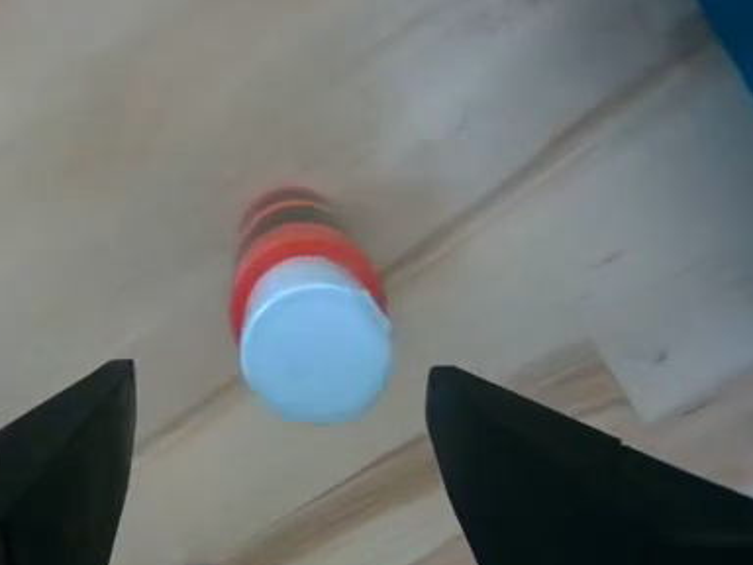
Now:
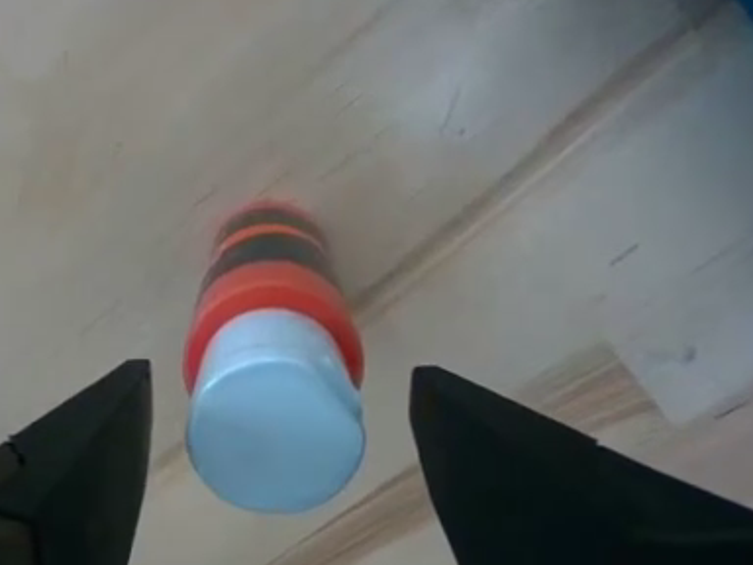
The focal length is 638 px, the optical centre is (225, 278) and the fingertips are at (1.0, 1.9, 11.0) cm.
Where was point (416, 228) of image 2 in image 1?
[425, 221]
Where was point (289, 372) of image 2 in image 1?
[332, 296]
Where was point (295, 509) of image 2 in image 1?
[333, 420]
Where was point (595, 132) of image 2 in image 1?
[589, 146]
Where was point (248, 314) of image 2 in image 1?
[289, 260]
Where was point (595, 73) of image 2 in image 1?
[593, 93]
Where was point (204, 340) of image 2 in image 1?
[248, 282]
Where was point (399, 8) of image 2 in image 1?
[422, 24]
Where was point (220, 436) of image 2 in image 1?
[272, 357]
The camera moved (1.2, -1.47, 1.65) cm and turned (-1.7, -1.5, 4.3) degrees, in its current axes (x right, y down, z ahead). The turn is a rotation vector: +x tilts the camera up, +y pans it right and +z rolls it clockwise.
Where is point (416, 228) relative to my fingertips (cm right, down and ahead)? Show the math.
In image 1: (425, 221)
Lens distortion: small
Without the rotation = (425, 221) rotated by (1.7, 1.5, -4.3) degrees = (439, 186)
Shift in y = 186 - 228 = -42 px
Pixels from centre = 186 - 278 = -92 px
Depth = (focal length × move down - pixels from centre × move ahead) / shift = (638 × (-1.47) - (-92) × 1.65) / (-42) = (-937.86 - (-151.8)) / (-42) = -786.06 / (-42) = 18.7 cm
Right of the camera = (x - centre x) × depth / focal length = (416 - 225) × 18.7 / 638 = 5.6 cm
Down from the camera = (y - centre y) × depth / focal length = (228 - 278) × 18.7 / 638 = -1.5 cm
From the fingertips = (right, down, depth) - fingertips = (5.6, -1.5, 18.7) - (1.0, 1.9, 11.0) = (4.6, -3.4, 7.7) cm
Between the fingers? no
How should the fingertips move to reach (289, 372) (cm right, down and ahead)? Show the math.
In image 1: (332, 296)
Lens distortion: small
Without the rotation = (332, 296) rotated by (1.7, 1.5, -4.3) degrees = (350, 268)
Shift in y = 268 - 372 = -104 px
Pixels from centre = 268 - 278 = -10 px
Depth = (focal length × move down - pixels from centre × move ahead) / shift = (638 × (-1.47) - (-10) × 1.65) / (-104) = (-937.86 - (-16.5)) / (-104) = -921.36 / (-104) = 8.9 cm
Right of the camera = (x - centre x) × depth / focal length = (289 - 225) × 8.9 / 638 = 0.9 cm
Down from the camera = (y - centre y) × depth / focal length = (372 - 278) × 8.9 / 638 = 1.3 cm
From the fingertips = (right, down, depth) - fingertips = (0.9, 1.3, 8.9) - (1.0, 1.9, 11.0) = (-0.1, -0.6, -2.1) cm
Between the fingers? maybe
